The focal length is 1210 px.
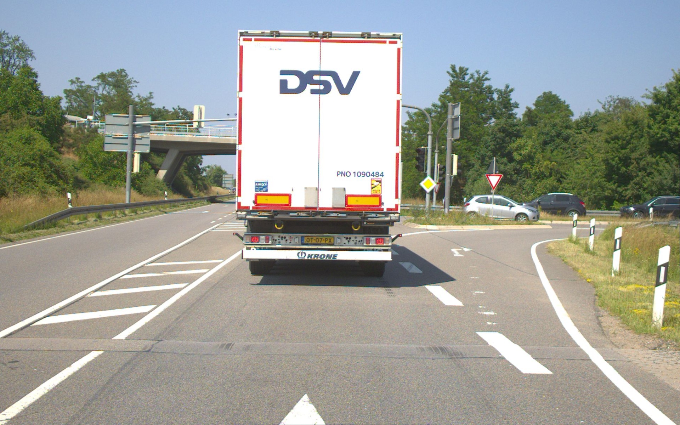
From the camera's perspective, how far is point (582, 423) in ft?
26.9

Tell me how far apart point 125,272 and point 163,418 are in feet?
44.5

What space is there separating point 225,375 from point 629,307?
7893mm

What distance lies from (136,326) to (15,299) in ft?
12.2

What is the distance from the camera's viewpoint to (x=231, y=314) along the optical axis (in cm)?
1485

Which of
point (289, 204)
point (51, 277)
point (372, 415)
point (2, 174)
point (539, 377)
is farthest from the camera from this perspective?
point (2, 174)

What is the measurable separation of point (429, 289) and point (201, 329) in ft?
21.2

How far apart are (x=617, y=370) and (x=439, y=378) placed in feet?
5.54

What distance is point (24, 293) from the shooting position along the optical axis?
677 inches

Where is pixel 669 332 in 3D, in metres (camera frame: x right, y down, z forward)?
(3.73, 1.39, 13.64)

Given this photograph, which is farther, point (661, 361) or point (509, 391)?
point (661, 361)

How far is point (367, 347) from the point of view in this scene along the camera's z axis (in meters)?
11.8

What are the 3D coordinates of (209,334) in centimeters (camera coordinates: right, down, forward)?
(-135, 132, 1280)

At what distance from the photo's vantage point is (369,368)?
10.4 meters

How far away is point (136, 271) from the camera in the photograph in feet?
70.8

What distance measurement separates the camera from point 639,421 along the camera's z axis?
27.1ft

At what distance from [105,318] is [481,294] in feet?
21.4

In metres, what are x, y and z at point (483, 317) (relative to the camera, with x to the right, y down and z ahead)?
(1.79, 1.34, 14.92)

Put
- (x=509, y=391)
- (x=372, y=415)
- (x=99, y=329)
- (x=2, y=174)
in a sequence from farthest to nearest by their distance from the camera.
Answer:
1. (x=2, y=174)
2. (x=99, y=329)
3. (x=509, y=391)
4. (x=372, y=415)

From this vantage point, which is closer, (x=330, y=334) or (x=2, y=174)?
(x=330, y=334)

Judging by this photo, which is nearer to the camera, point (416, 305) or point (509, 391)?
point (509, 391)

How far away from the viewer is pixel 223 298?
16.7 metres

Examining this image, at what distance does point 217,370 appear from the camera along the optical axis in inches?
400
